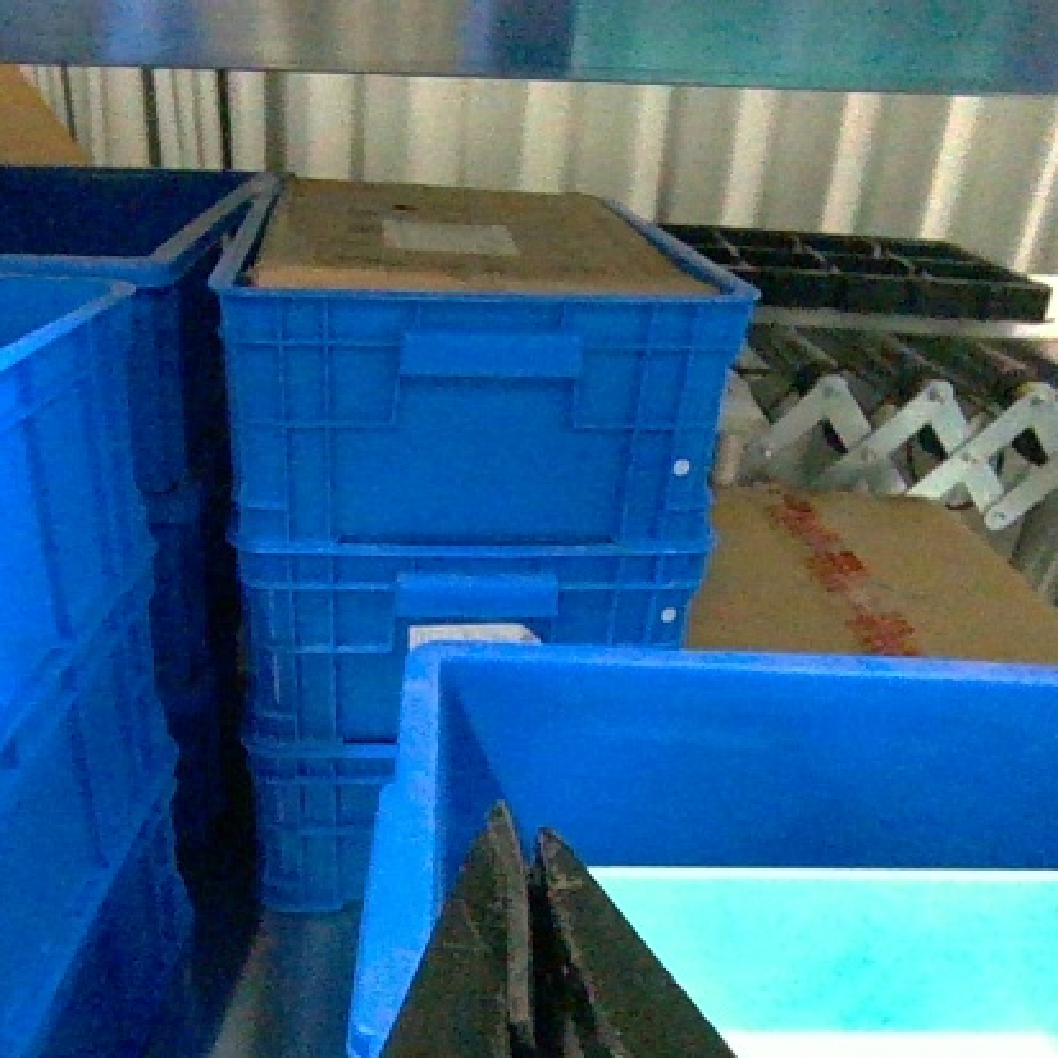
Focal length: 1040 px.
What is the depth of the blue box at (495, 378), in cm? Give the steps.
Actual size ≈ 29.2 cm
Edge pixels: (229, 370), (723, 385)
Size in pixels = √((723 − 229)² + (385 − 370)²) = 494 px
Distance = focal length × actual size ÷ size in pixels = 1040 × 29.2 ÷ 494 = 61.5 cm
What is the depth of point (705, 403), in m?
0.627
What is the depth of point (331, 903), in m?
0.784
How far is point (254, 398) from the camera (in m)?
0.599
